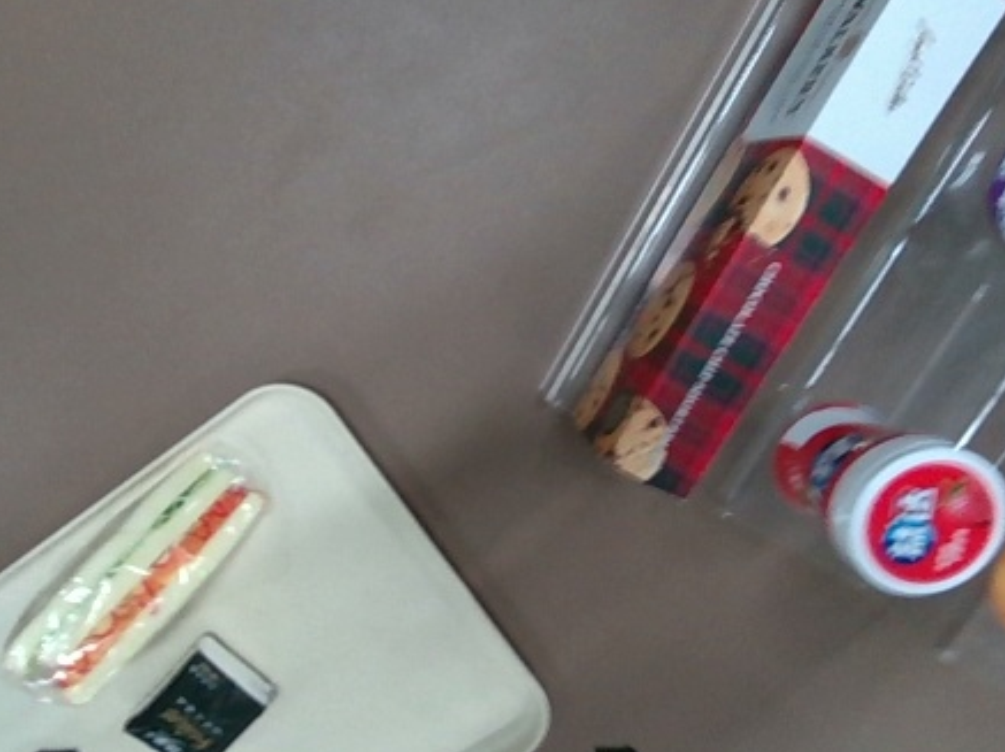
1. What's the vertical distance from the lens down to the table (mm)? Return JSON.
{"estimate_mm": 469}
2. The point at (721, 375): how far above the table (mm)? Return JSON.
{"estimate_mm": 111}
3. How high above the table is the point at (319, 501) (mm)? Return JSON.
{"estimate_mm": 0}
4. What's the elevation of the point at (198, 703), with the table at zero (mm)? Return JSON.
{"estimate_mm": 30}
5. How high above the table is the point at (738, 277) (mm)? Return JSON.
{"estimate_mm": 112}
